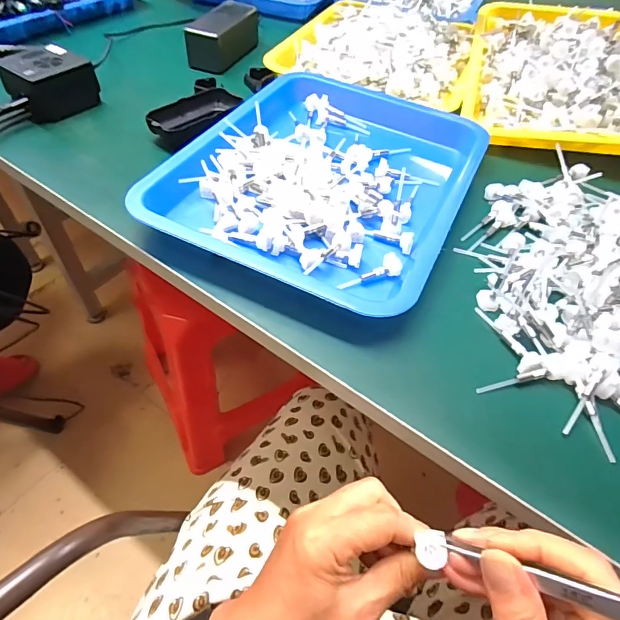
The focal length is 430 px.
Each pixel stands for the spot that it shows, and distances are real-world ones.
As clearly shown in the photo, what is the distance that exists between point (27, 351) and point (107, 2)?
86.6cm

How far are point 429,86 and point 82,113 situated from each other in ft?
1.425

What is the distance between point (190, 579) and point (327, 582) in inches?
9.87

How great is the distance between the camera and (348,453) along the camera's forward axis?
54.1 centimetres

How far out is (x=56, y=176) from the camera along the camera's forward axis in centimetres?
44.8

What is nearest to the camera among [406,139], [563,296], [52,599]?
[563,296]

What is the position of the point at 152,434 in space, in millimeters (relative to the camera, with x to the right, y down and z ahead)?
(-397, 313, 1092)

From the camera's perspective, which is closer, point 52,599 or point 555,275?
point 555,275

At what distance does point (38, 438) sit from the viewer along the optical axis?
100.7 cm

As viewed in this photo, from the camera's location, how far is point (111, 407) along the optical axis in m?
1.073

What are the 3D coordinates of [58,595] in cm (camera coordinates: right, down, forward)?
(-47.6, 54.1, 82.2)

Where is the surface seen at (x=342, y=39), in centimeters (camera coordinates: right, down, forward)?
(4.5, -37.2, 59.7)

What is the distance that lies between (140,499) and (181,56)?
94.2 centimetres

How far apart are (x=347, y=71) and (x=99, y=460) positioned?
3.208ft

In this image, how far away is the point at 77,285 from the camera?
3.789ft

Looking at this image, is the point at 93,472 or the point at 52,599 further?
the point at 93,472

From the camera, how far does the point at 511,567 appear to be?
0.634 ft

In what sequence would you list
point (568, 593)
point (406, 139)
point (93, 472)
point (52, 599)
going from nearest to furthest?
point (568, 593) → point (406, 139) → point (52, 599) → point (93, 472)

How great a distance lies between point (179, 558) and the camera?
440mm

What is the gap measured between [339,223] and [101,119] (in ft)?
1.097

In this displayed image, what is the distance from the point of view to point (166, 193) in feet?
1.298

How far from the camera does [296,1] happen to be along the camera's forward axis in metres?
0.759

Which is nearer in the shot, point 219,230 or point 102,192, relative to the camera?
point 219,230
